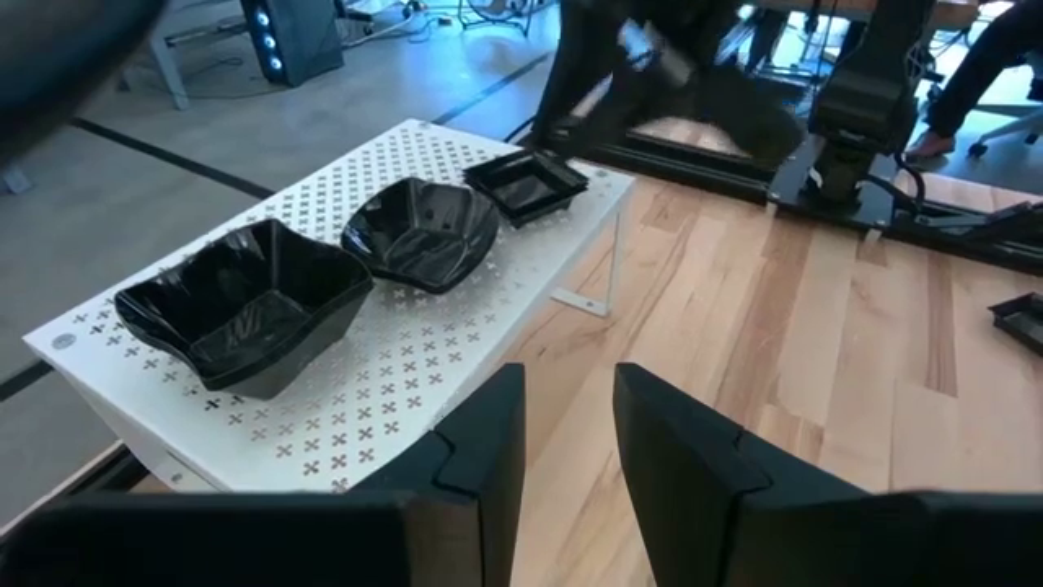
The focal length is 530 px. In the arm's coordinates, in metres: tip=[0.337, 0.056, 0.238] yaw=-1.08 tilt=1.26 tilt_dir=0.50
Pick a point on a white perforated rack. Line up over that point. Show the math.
White perforated rack: pixel (408, 353)
Going straight down, the gripper lands: below the image
Offset right in the image ≈ -0.072 m
Offset up in the image ≈ 0.117 m
Image right, in the arm's axes = (cos(yaw), sin(yaw)) = (cos(-1.08), sin(-1.08)) = (0.471, -0.882)
Image up, in the arm's axes = (-sin(yaw), cos(yaw)) = (0.882, 0.471)
Move = offset right * image right + offset up * image up = -0.072 * (0.471, -0.882) + 0.117 * (0.882, 0.471) = (0.069, 0.119) m
Goal = tip + move = (0.337, 0.056) + (0.069, 0.119) = (0.406, 0.175) m
Length of the move = sqrt(0.069^2 + 0.119^2) = 0.138 m
Lined up before the move (within 0.02 m)? 0.138 >= 0.02, so no
